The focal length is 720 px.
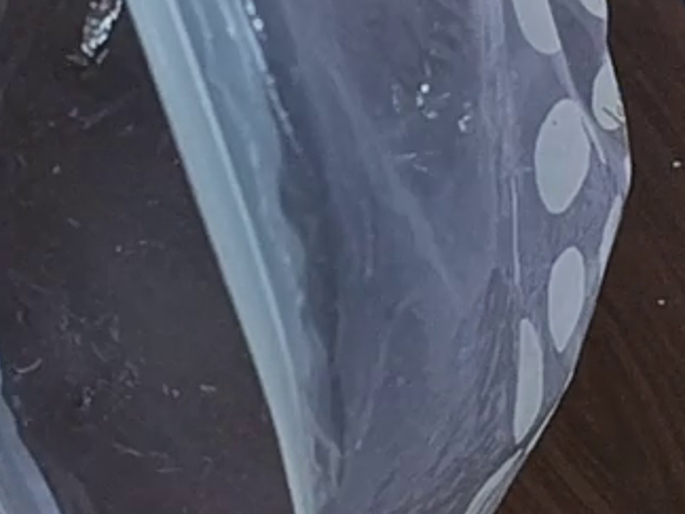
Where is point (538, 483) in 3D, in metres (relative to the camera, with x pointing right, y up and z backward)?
(0.099, -0.115, -0.343)

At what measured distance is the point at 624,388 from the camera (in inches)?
14.45

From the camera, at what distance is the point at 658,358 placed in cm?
37.7

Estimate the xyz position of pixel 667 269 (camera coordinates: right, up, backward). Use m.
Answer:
(0.186, -0.010, -0.384)

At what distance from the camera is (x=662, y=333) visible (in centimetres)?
38.0

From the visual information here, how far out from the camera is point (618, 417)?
36.4cm

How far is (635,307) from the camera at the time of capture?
373mm

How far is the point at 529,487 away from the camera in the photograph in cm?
34.1

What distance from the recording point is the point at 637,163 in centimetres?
38.1

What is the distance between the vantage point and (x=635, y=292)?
1.224 feet

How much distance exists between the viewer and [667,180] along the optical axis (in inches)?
15.30

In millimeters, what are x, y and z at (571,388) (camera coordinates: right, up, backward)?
(118, -69, -354)
